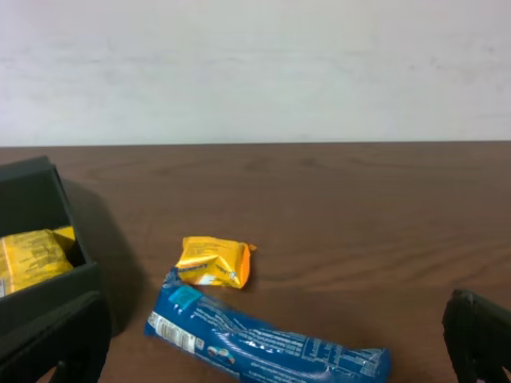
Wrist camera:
width check, the yellow packet at (212, 265) vs 1 inch: is it wider
Answer yes or no. Yes.
Range to the dark box at (2, 201)? Answer in inches. Answer in a sentence. Along the camera's viewing axis, the dark box at (2, 201) is 13.3 inches out.
What's the real length of the yellow packet at (212, 265), longest dimension? Answer in inches. Answer in a sentence. Judging from the image, the yellow packet at (212, 265) is about 2.5 inches long.
which is nearer, the yellow packet at (212, 265) or the blue wrapper at (262, 354)
Answer in a sentence. The yellow packet at (212, 265) and the blue wrapper at (262, 354) differ in depth, and the closer of them is the blue wrapper.
